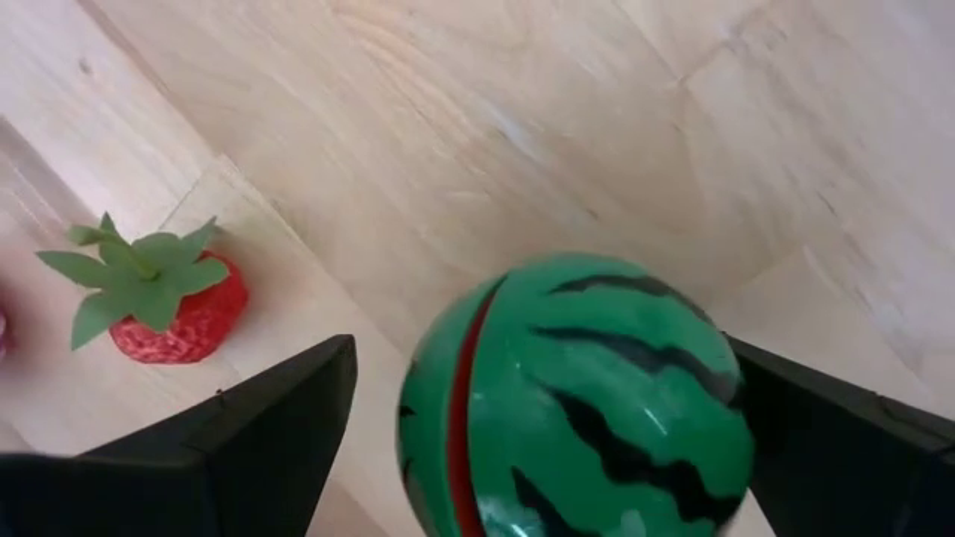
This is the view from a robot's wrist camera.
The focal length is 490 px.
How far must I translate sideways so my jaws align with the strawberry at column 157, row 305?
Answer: 84 mm to the left
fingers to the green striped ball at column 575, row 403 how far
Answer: around 42 mm
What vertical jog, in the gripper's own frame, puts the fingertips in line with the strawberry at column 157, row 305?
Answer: 10 mm up
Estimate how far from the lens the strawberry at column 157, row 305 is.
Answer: around 109 mm
